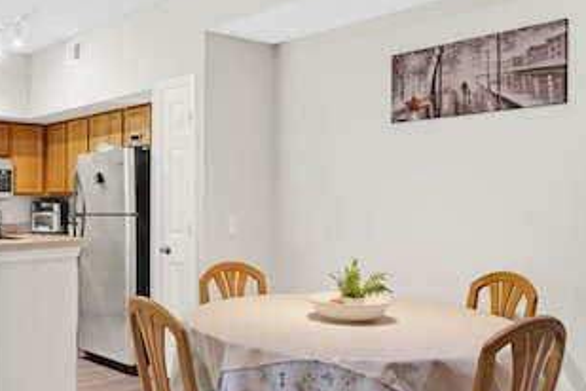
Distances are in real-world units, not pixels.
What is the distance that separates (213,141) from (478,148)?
1.60m

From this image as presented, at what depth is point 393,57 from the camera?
4023 mm

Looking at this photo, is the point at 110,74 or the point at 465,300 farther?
the point at 110,74

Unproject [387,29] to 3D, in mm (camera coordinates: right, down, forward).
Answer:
(538, -986, 4054)

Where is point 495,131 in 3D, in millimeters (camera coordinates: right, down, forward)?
(1015, -326, 3613)

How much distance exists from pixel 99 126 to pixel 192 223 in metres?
1.82

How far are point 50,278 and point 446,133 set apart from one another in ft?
7.57

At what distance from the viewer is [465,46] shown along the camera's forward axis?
3726mm

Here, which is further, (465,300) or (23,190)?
(23,190)

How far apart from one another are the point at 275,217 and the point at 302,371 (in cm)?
240

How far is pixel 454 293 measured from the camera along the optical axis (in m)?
3.75

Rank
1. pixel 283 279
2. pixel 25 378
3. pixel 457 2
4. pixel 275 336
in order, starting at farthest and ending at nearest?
1. pixel 283 279
2. pixel 457 2
3. pixel 25 378
4. pixel 275 336

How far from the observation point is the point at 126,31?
484 cm

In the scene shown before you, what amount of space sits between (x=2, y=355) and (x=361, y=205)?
2278mm

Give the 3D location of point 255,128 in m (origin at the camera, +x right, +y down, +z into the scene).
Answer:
(-0.27, -0.46, 4.51)

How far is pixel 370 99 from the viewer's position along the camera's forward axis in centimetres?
412

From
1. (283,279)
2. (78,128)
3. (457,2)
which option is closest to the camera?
(457,2)

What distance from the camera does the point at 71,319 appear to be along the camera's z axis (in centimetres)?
342

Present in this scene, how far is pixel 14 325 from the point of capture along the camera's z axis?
314 cm

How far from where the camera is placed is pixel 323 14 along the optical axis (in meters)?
3.97

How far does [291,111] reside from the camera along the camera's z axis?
4.53 meters

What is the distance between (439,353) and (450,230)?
156 centimetres

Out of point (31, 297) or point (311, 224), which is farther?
point (311, 224)
